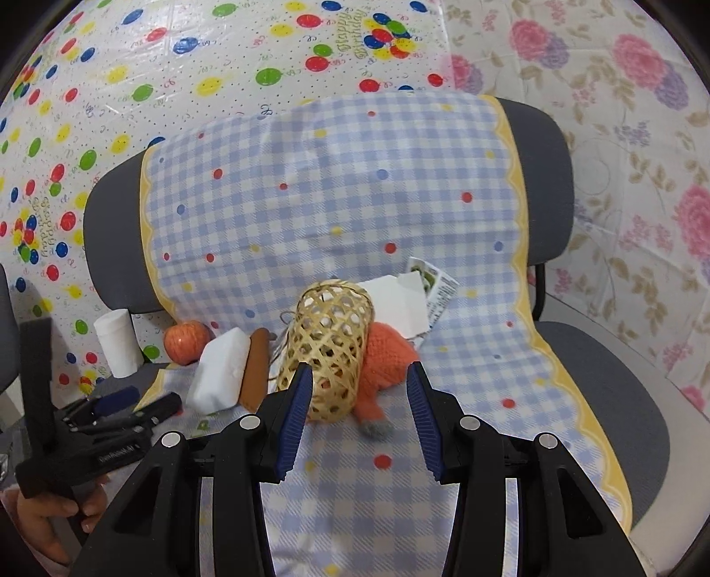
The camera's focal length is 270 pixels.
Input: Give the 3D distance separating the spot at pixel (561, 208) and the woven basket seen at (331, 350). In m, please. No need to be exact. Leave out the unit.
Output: 0.39
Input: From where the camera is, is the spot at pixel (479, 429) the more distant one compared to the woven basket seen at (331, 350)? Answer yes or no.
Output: no
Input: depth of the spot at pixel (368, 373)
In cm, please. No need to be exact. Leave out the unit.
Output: 28
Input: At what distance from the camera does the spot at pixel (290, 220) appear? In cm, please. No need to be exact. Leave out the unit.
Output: 34
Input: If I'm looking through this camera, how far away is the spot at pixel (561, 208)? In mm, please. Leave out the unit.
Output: 317
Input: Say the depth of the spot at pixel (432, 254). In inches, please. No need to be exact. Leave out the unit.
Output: 14
